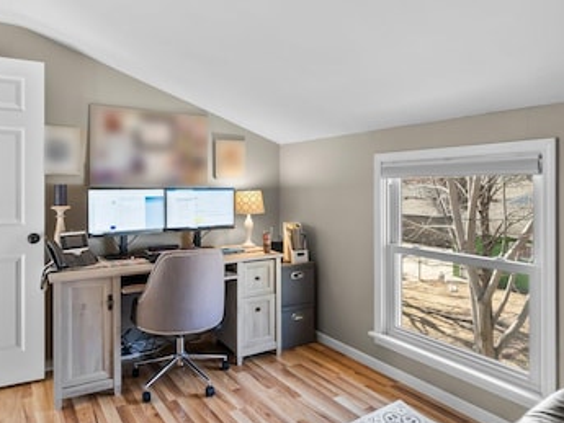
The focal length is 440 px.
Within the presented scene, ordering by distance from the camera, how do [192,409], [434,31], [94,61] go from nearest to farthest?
[434,31]
[192,409]
[94,61]

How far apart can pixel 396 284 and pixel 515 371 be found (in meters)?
0.90

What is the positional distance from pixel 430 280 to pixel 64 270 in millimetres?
2306

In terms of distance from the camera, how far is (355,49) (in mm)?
2092

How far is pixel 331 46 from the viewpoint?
212cm

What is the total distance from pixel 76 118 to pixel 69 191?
539mm

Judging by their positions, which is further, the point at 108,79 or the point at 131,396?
the point at 108,79

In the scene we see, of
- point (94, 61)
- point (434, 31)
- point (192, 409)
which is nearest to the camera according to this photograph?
point (434, 31)

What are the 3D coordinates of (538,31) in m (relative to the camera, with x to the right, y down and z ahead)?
(0.97, -0.68, 1.62)

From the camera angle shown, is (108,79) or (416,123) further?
(108,79)

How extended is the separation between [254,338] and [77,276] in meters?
1.34

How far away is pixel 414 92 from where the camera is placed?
233 cm

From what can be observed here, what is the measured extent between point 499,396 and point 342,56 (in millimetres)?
1955

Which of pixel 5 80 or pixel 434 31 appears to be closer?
pixel 434 31

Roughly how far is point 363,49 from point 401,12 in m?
0.36

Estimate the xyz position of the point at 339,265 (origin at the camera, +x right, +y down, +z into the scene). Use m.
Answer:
(0.45, 0.41, 3.44)

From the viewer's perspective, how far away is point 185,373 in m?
3.10

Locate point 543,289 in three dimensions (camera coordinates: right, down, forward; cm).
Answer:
(128, 38, 215)

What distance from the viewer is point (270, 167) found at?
3.99 meters

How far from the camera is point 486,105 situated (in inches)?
88.1

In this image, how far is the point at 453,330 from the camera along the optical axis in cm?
281

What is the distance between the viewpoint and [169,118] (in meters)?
3.51

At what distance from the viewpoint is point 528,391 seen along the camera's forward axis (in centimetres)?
224
